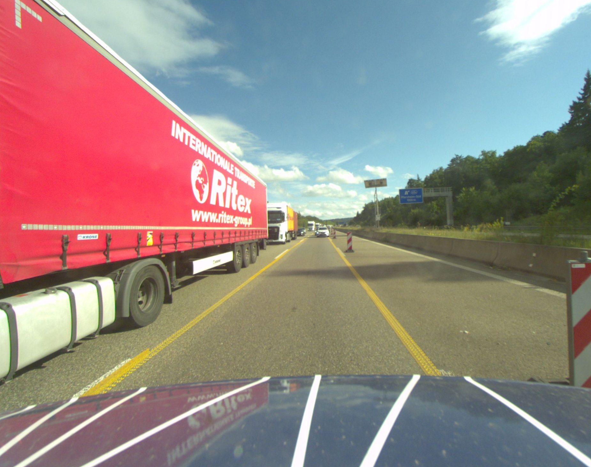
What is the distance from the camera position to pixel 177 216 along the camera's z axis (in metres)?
6.00

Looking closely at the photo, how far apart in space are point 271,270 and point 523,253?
8.54 m

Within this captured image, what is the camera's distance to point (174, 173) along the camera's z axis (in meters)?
5.85

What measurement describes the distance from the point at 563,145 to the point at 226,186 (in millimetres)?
92354

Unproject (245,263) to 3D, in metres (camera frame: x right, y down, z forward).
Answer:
(-1.88, 1.17, 11.46)

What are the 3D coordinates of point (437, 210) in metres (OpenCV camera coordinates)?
(37.21, -5.94, 73.32)

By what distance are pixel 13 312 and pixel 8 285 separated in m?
0.61

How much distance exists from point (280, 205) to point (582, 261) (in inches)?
927

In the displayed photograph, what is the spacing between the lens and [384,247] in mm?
19942

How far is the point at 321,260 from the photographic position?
14.3 metres

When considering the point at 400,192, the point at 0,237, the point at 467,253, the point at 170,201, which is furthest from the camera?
the point at 400,192

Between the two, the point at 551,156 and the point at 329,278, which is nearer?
the point at 329,278

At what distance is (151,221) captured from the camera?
16.7ft

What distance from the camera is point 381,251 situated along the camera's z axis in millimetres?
17148

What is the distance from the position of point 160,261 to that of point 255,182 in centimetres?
841

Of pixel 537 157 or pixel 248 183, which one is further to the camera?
pixel 537 157

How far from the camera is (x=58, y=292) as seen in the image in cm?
439

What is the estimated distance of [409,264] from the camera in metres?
11.5

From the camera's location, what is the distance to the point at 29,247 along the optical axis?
3.08 metres

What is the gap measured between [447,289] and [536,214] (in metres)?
50.0

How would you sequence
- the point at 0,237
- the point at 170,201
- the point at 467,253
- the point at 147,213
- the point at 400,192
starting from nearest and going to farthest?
the point at 0,237, the point at 147,213, the point at 170,201, the point at 467,253, the point at 400,192

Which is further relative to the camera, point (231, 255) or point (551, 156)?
point (551, 156)

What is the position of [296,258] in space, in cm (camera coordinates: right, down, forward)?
(8, 133, 1560)
